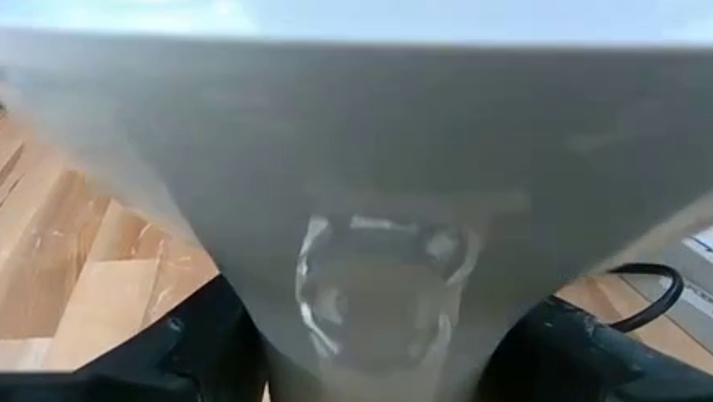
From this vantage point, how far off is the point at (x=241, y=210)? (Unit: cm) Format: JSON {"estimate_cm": 6.1}
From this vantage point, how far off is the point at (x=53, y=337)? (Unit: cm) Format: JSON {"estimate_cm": 23.4}
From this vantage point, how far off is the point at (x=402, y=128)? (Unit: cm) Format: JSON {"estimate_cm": 5.3}
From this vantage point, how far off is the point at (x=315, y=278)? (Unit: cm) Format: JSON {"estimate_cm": 6.7}
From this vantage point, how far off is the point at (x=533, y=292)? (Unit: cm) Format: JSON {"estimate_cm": 7.2}
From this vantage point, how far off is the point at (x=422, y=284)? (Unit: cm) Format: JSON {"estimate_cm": 6.8}
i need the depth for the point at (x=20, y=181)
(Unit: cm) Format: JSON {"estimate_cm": 34.4}
